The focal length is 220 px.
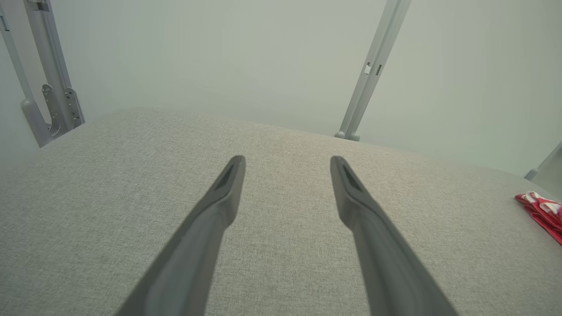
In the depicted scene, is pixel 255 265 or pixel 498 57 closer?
pixel 255 265

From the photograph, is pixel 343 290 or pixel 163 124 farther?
pixel 163 124

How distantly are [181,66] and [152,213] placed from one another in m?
0.575

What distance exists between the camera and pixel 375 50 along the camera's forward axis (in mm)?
655

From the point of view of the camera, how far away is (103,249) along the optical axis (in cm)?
18.1

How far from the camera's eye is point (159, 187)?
24.8 cm

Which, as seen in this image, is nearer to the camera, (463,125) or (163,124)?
(163,124)

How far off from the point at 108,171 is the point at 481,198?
22.51 inches

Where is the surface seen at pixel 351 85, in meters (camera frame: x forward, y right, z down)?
(0.709, 0.232, -0.218)

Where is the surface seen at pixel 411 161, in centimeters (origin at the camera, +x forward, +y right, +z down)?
(43.4, 26.6, 2.0)

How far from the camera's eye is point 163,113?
408 mm

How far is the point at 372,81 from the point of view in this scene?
706 millimetres

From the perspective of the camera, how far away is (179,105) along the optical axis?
72.2cm

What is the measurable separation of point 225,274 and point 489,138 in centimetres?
110.4

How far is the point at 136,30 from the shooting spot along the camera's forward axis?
1.963ft

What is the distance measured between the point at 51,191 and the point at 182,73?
540 millimetres

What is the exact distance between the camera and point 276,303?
0.574ft

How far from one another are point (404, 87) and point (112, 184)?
0.818 meters

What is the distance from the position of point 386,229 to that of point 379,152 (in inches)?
15.96

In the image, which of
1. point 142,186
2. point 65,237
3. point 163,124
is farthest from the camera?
point 163,124

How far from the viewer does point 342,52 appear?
0.656 metres

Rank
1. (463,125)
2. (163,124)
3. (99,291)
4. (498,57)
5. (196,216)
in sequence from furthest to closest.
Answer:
(463,125)
(498,57)
(163,124)
(99,291)
(196,216)

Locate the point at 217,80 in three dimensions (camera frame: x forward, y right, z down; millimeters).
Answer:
(685, -205, -229)
